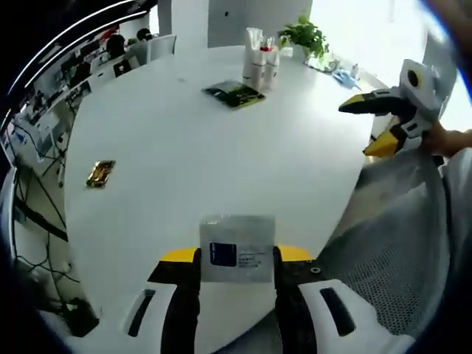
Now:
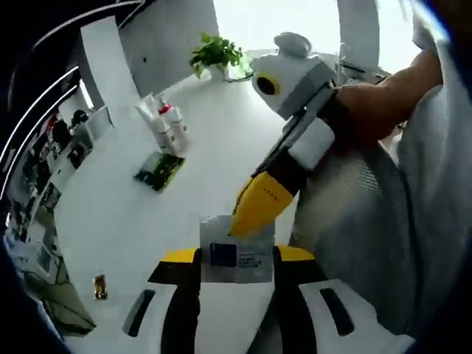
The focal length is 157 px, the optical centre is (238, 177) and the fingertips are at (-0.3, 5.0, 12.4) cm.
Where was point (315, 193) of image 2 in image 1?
[375, 179]
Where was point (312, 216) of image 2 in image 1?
[364, 200]
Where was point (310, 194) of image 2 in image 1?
[371, 178]
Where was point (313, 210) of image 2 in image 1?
[366, 195]
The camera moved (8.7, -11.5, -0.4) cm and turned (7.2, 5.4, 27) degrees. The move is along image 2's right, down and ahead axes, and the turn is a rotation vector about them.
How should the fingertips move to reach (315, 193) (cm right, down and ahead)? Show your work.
In image 1: (375, 179)
Lens distortion: too large to triangulate
Estimated depth ≈ 26.1 cm
Right of the camera ≈ 13.9 cm
Down from the camera ≈ 3.0 cm
Offset = (right, down, depth) - fingertips = (13.9, 3.0, 26.1) - (-0.3, 5.0, 12.4) = (14.2, -2.0, 13.7) cm
Between the fingers? no
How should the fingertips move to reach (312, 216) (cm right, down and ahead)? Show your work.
In image 1: (364, 200)
Lens distortion: too large to triangulate
Estimated depth ≈ 24.1 cm
Right of the camera ≈ 12.6 cm
Down from the camera ≈ 6.7 cm
Offset = (right, down, depth) - fingertips = (12.6, 6.7, 24.1) - (-0.3, 5.0, 12.4) = (12.9, 1.7, 11.7) cm
Between the fingers? no
